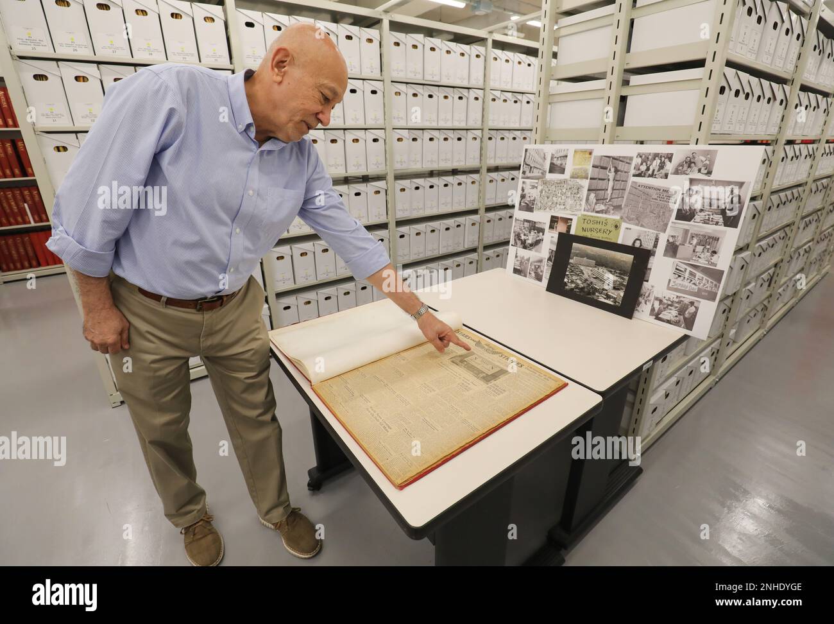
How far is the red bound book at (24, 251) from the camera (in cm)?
432.4
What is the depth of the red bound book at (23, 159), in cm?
412.5
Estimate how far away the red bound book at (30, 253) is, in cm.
436.3
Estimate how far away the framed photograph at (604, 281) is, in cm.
141.1
